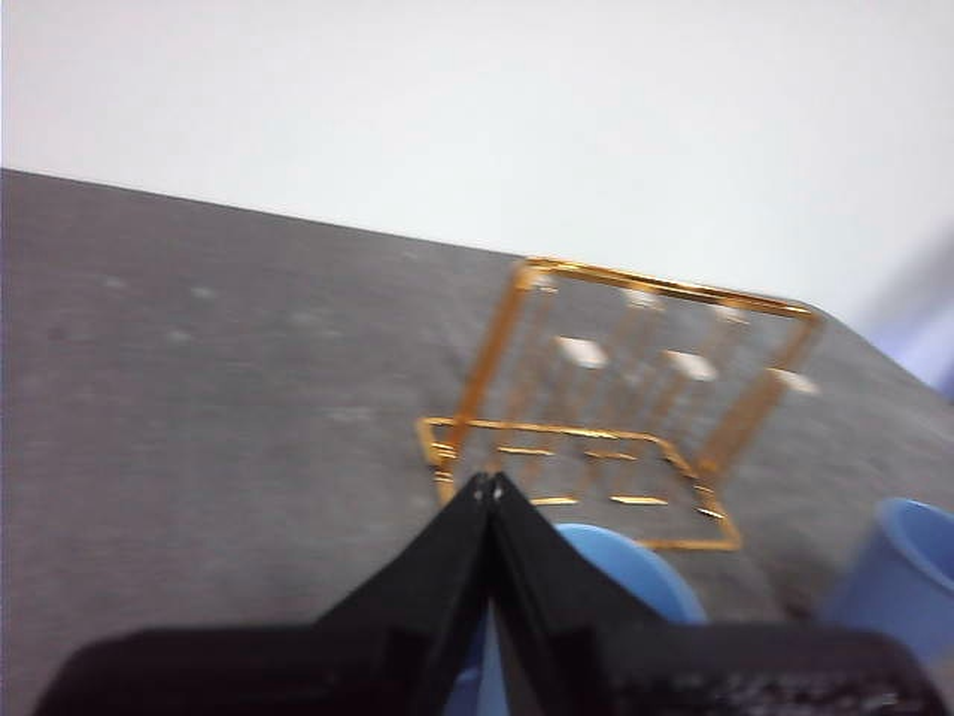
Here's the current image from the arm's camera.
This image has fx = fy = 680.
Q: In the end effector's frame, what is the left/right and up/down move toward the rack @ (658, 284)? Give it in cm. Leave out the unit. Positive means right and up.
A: +10.2, -2.9
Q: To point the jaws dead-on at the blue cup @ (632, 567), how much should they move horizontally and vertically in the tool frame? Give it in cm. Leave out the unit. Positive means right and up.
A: +6.4, -12.0
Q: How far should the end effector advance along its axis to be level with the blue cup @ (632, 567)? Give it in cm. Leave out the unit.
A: 13.4
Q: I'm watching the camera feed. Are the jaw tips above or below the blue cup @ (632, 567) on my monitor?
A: above
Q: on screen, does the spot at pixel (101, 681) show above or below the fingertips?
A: below
